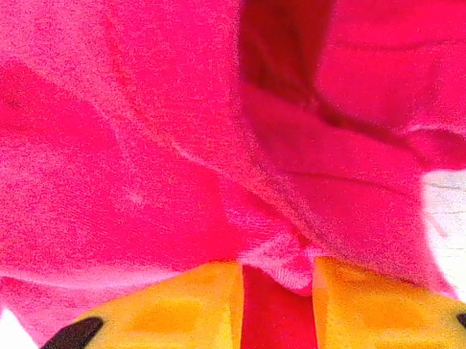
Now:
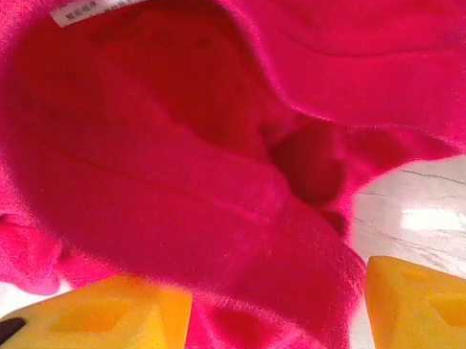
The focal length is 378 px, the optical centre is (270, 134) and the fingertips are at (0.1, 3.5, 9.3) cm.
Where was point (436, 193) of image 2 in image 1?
[454, 207]
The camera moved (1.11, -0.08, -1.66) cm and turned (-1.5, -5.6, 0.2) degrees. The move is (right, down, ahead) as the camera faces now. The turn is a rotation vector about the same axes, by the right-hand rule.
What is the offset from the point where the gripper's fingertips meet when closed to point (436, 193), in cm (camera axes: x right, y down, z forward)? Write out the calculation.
Same point in image 1: (454, 207)
Lens distortion: small
With the camera's turn undone = (454, 207) rotated by (1.5, 5.6, -0.2) degrees = (501, 200)
Shift in x = 501 - 436 = 65 px
Pixels from centre = 501 - 270 = 231 px
Depth = (focal length · move right - pixels from centre · move ahead) / shift = (378 · 1.11 - 231 · (-1.66)) / 65 = (419.58 - (-383.46)) / 65 = 803.04 / 65 = 12.4 cm
Right of the camera = (x - centre x) · depth / focal length = (436 - 270) · 12.4 / 378 = 5.4 cm
Down from the camera = (y - centre y) · depth / focal length = (193 - 134) · 12.4 / 378 = 1.9 cm
From the fingertips = (right, down, depth) - fingertips = (5.4, 1.9, 12.4) - (0.1, 3.5, 9.3) = (5.3, -1.6, 3.1) cm
Is that point where the fingertips would close? no
